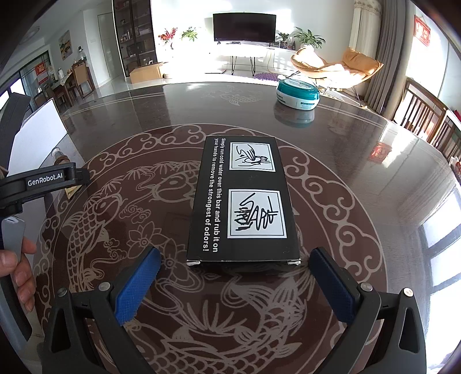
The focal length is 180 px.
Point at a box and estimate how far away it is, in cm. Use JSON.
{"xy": [242, 218], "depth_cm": 9.4}
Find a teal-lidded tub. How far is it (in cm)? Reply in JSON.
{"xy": [296, 94], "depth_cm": 22.5}
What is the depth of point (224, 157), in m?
0.123
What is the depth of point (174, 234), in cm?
12.6
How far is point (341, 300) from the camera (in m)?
0.060
